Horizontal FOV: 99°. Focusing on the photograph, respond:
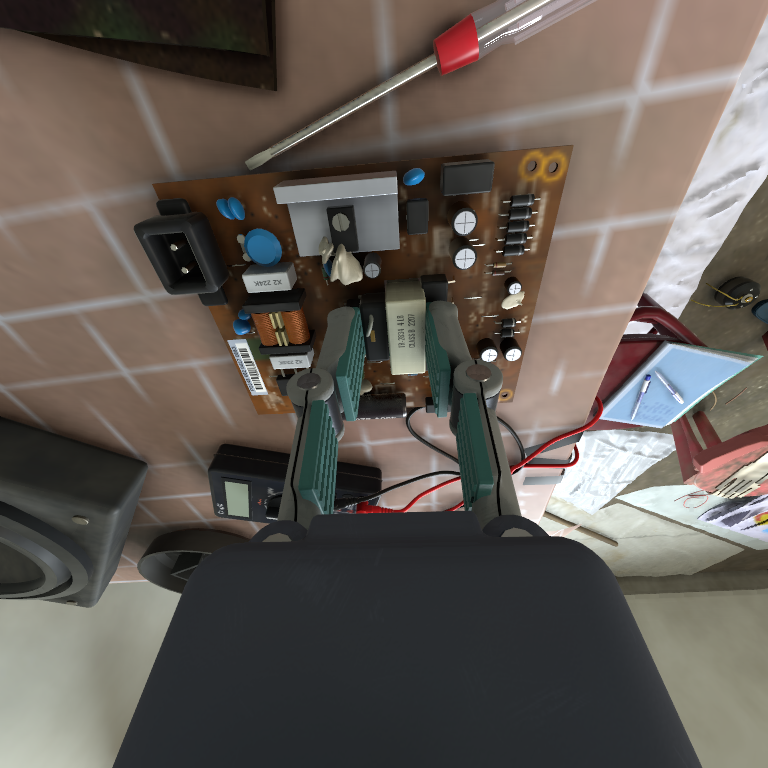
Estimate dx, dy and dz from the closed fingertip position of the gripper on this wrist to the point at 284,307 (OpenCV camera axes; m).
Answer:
(-0.045, -0.017, 0.000)

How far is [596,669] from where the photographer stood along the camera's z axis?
0.134 feet

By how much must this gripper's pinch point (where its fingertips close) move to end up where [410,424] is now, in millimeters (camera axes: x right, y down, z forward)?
(14, 43, 92)

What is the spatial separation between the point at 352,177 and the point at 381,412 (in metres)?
0.107

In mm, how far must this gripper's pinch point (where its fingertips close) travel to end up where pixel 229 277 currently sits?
78

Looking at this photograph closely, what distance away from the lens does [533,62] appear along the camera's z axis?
0.371 feet

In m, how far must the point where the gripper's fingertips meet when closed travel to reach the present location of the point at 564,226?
0.096

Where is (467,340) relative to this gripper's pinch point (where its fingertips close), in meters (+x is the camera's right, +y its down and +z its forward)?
(0.037, -0.007, 0.026)

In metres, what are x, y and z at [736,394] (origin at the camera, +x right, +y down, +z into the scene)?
(1.278, 0.038, 1.187)

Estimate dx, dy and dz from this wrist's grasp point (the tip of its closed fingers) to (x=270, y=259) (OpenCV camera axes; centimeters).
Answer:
(-4.9, -3.4, -0.6)

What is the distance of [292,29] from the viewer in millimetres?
109

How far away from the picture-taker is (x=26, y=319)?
180 millimetres

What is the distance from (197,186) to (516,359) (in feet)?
0.493

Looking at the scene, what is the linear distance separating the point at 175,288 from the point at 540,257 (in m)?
0.148

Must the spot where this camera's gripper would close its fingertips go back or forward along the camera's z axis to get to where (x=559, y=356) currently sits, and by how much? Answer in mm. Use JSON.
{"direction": "forward", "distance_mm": 56}

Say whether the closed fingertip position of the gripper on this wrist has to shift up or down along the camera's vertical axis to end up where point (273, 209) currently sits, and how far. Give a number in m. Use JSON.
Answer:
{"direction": "up", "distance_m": 0.052}

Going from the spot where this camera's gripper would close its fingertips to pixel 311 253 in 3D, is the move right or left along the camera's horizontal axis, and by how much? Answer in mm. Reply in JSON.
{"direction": "left", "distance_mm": 33}

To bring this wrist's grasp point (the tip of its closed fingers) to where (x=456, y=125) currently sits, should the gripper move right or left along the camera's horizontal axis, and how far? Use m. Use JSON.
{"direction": "right", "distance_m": 0.023}

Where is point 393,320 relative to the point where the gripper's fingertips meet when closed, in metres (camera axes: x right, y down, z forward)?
(0.000, -0.011, -0.002)

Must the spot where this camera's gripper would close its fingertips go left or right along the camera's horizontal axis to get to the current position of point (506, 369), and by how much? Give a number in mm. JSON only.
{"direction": "right", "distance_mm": 61}
